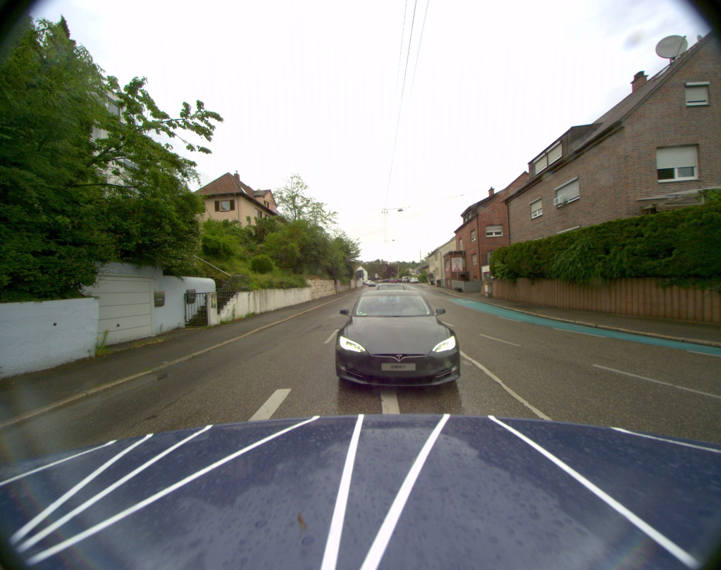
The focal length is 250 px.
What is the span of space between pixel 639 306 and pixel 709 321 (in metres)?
1.75

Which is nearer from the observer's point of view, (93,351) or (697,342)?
(93,351)

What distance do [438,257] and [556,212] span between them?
28.4 metres

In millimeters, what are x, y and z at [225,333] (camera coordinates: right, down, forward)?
(-5411, 1790, 10054)

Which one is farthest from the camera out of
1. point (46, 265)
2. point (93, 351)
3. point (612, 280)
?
point (612, 280)

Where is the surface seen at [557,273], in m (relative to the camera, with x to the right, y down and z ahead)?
(10.00, -0.75, 12.97)

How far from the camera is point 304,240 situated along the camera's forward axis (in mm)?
25922

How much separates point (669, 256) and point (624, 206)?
3.92 metres

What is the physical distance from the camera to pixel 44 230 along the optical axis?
5.21 m

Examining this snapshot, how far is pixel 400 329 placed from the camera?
4405 mm

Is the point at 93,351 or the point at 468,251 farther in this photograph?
the point at 468,251

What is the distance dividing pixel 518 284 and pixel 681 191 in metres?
7.94

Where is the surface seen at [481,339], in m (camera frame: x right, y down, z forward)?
(3.59, 1.56, 7.60)

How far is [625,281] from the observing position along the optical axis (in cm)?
1054

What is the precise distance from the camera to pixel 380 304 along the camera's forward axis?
5.30 meters

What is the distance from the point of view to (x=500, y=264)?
17666 mm

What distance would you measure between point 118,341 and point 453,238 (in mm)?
43750

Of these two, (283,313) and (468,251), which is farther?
(468,251)

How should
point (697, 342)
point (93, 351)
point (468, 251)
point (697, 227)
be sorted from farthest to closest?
1. point (468, 251)
2. point (697, 227)
3. point (697, 342)
4. point (93, 351)

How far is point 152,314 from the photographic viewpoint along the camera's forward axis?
30.1ft

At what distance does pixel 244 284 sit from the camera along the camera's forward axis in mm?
14792

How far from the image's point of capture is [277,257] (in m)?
21.3

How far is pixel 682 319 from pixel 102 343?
18.2m
